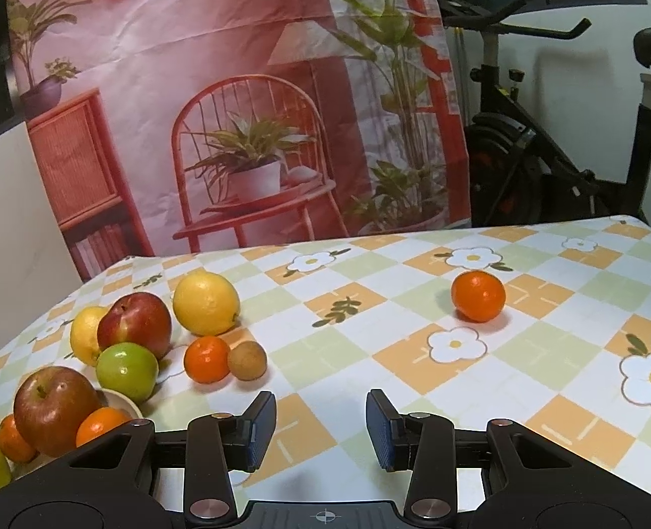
depth of the small brown fruit at [248, 360]	9 inches
camera range to the red apple at [135, 324]	11 inches
3D distance between point [331, 194] and the green apple at [127, 372]	35 inches
the green apple at [127, 372] range from camera	9 inches
